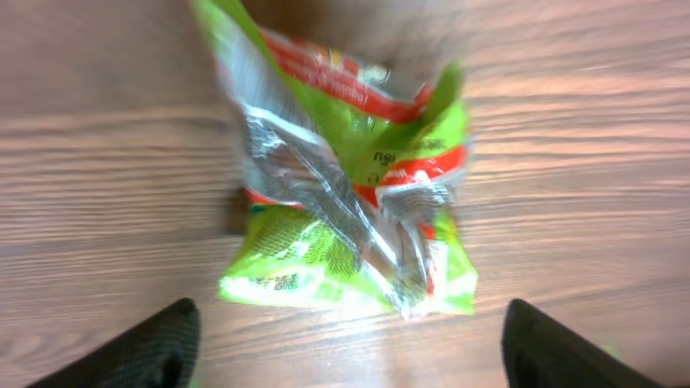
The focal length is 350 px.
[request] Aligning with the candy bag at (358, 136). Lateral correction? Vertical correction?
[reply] Roughly 5 mm right and 31 mm up.
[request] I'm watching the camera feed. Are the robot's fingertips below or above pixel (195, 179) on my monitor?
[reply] The robot's fingertips appear below pixel (195, 179) in the picture.
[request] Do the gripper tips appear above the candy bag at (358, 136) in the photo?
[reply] No.
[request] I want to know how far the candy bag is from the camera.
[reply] 143 mm.
